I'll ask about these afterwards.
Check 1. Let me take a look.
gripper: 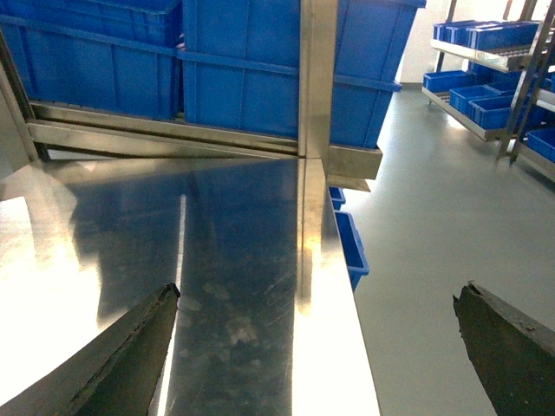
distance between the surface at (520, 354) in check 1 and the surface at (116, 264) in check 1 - 443 millimeters
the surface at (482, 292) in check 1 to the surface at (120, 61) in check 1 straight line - 873 millimeters
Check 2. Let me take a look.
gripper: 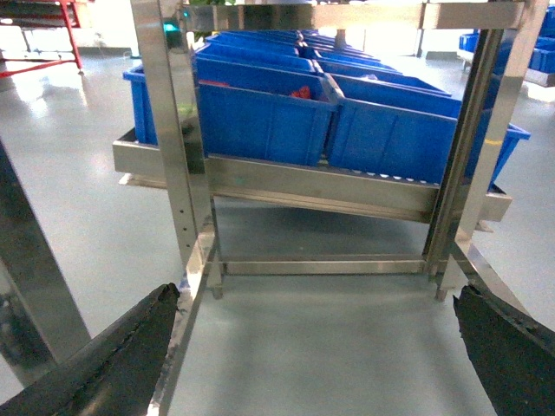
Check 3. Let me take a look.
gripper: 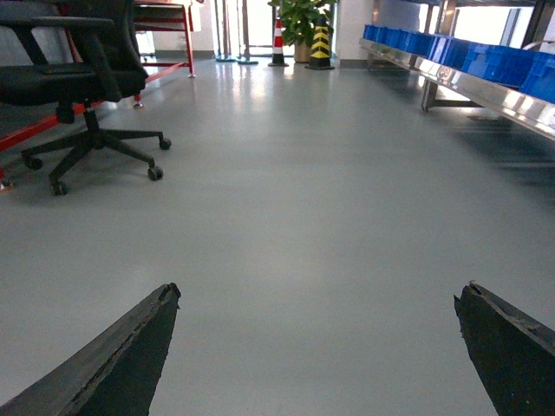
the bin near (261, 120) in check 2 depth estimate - 802 millimeters
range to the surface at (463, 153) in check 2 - 739 millimeters
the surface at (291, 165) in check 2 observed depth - 822 millimeters
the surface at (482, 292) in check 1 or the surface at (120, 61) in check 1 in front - the surface at (482, 292) in check 1
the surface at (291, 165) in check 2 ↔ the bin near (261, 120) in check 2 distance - 125 millimeters
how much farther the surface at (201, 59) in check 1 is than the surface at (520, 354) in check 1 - 635 millimeters
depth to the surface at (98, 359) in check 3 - 71 millimeters
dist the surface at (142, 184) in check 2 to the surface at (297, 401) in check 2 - 601 millimeters
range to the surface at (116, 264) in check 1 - 432 millimeters
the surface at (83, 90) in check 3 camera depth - 1266 millimeters
